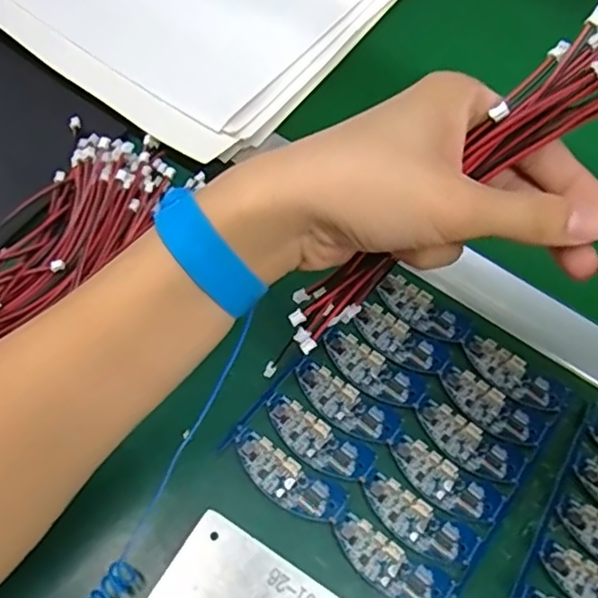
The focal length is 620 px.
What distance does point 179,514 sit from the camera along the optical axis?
12.72 inches

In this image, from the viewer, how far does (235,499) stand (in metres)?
0.327

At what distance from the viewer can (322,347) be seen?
0.363m

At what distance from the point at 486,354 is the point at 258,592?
184 mm

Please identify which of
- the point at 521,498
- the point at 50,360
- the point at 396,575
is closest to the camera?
the point at 50,360

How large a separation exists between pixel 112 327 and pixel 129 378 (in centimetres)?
2.2

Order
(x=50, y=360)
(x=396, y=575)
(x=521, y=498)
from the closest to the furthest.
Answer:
(x=50, y=360), (x=396, y=575), (x=521, y=498)

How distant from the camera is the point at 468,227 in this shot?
23.8cm

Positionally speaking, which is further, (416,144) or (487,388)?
(487,388)

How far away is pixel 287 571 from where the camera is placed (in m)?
0.303

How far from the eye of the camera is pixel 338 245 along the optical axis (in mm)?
248

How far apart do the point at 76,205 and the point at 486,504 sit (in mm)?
290

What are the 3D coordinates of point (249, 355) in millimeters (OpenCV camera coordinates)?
(-28, 31, 345)

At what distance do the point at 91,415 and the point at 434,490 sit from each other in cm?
18.7

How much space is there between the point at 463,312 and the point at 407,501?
0.401 feet

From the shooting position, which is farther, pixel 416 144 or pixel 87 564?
pixel 87 564

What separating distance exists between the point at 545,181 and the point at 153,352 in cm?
17.4

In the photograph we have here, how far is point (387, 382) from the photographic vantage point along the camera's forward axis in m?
0.358

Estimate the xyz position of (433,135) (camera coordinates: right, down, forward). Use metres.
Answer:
(0.052, -0.063, 0.240)

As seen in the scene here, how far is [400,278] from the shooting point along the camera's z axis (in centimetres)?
38.4

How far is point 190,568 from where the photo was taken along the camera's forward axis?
0.983 ft

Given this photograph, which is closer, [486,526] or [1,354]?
[1,354]

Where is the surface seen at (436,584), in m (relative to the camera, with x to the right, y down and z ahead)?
(0.068, 0.141, 0.310)
